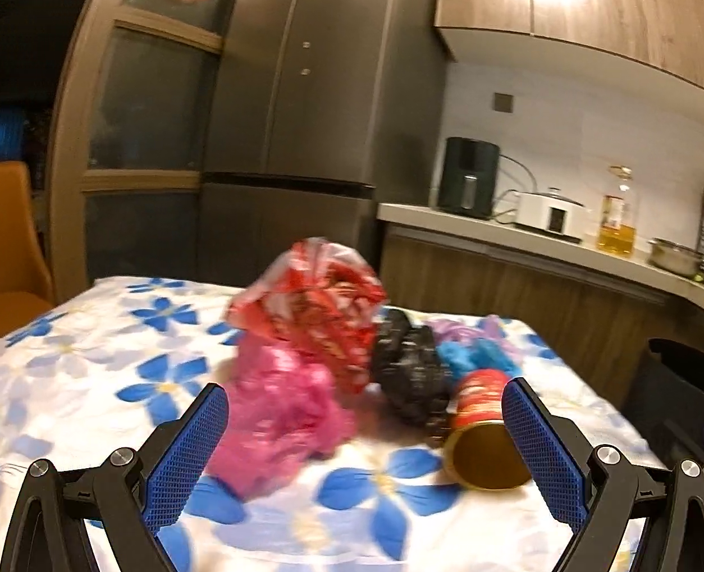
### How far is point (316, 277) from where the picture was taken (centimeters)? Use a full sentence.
Relative to the camera, point (316, 277) sits at a depth of 27.6cm.

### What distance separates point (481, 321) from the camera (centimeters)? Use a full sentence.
Looking through the camera, point (481, 321) is about 57.0cm away.

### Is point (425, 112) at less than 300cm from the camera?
yes

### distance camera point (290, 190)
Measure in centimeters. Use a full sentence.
Point (290, 190) appears at a camera distance of 100.8cm.

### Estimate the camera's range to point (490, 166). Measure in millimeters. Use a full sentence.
Point (490, 166) is at a depth of 1171mm.

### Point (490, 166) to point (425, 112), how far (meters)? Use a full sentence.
A string stretched from point (490, 166) to point (425, 112) would measure 0.327m.

